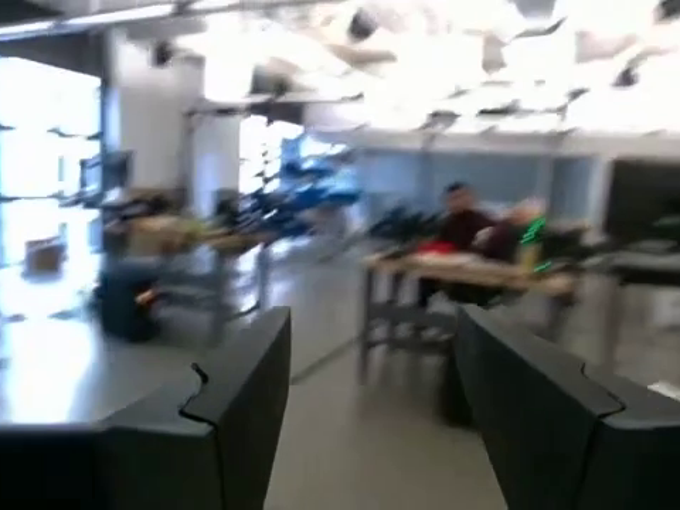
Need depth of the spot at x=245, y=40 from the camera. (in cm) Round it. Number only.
503
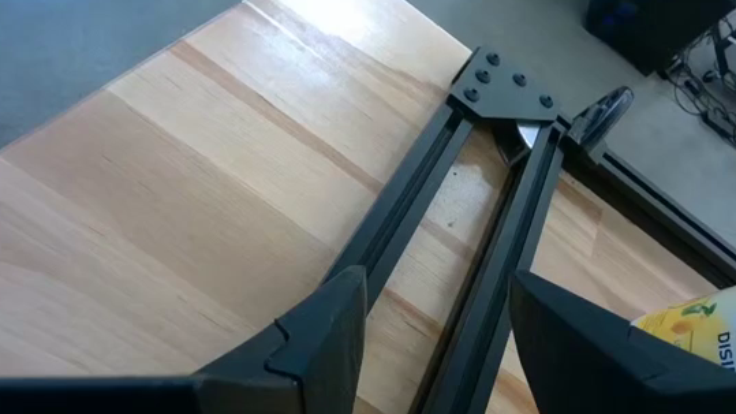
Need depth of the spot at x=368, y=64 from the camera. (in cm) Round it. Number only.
27
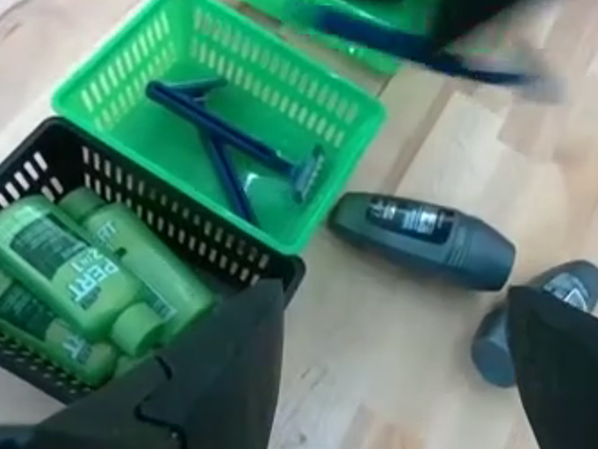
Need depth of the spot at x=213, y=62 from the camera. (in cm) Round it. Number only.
38
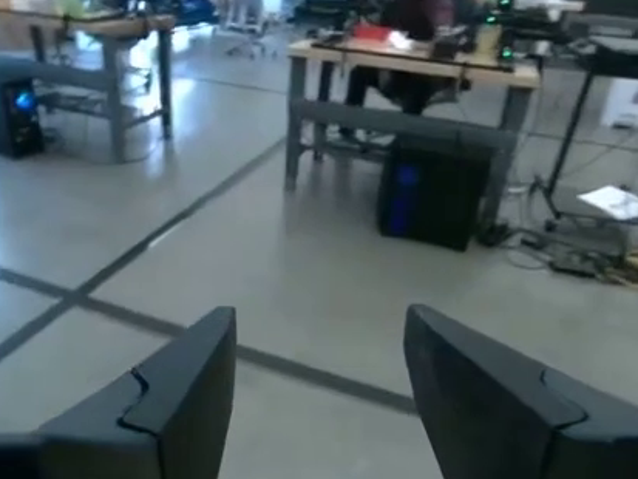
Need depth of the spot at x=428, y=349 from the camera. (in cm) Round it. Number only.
9
